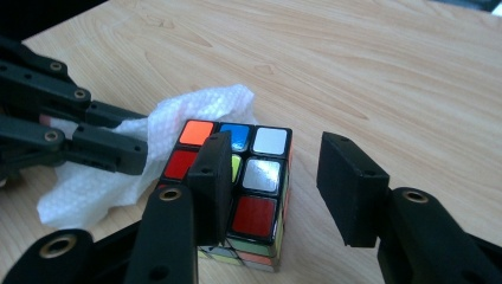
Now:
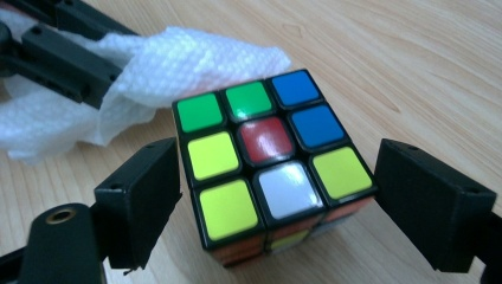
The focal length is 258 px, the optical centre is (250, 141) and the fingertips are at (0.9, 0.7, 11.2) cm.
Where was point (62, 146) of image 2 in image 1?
[99, 213]
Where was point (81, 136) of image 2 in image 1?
[113, 201]
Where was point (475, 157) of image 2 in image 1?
[437, 143]
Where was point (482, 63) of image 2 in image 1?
[425, 63]
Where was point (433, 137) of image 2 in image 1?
[400, 134]
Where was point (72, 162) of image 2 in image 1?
[104, 225]
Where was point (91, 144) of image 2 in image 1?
[121, 206]
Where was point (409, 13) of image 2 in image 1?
[357, 34]
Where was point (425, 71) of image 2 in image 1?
[381, 80]
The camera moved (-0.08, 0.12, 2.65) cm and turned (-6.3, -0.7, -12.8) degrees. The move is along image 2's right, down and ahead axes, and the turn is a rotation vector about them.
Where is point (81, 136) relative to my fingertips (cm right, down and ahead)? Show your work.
In image 1: (113, 201)
Lens distortion: small
With the camera's turn undone = (113, 201) rotated by (6.3, 0.7, 12.8) degrees = (112, 141)
Shift in x = 112 - 81 = 31 px
Pixels from centre = 112 - 250 = -138 px
Depth = (focal length * move right - pixels from centre * move ahead) / shift = (258 * (-0.08) - (-138) * 2.65) / 31 = (-20.64 - (-365.7)) / 31 = 345.06 / 31 = 11.1 cm
Right of the camera = (x - centre x) * depth / focal length = (81 - 250) * 11.1 / 258 = -7.3 cm
Down from the camera = (y - centre y) * depth / focal length = (136 - 141) * 11.1 / 258 = -0.2 cm
Offset = (right, down, depth) - fingertips = (-7.3, -0.2, 11.1) - (0.9, 0.7, 11.2) = (-8.2, -0.9, -0.1) cm
Between the fingers? no
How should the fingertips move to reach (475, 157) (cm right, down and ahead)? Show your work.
In image 1: (437, 143)
Lens distortion: small
With the camera's turn undone = (437, 143) rotated by (6.3, 0.7, 12.8) degrees = (439, 157)
Shift in x = 439 - 475 = -36 px
Pixels from centre = 439 - 250 = 189 px
Depth = (focal length * move right - pixels from centre * move ahead) / shift = (258 * (-0.08) - 189 * 2.65) / (-36) = (-20.64 - 500.85) / (-36) = -521.49 / (-36) = 14.5 cm
Right of the camera ≈ 12.8 cm
Down from the camera ≈ 0.9 cm
Offset = (right, down, depth) - fingertips = (12.8, 0.9, 14.5) - (0.9, 0.7, 11.2) = (11.9, 0.2, 3.3) cm
Between the fingers? no
